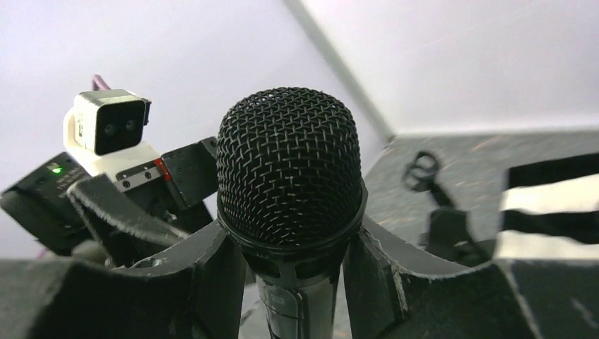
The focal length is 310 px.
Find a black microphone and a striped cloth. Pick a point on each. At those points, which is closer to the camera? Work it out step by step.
Black microphone: at (292, 190), depth ~ 8.2 cm
Striped cloth: at (549, 199), depth ~ 45.5 cm
Compare the depths: 8.2 < 45.5
Closer: black microphone
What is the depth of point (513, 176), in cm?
51.4
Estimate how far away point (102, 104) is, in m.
0.209
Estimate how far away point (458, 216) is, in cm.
26.9
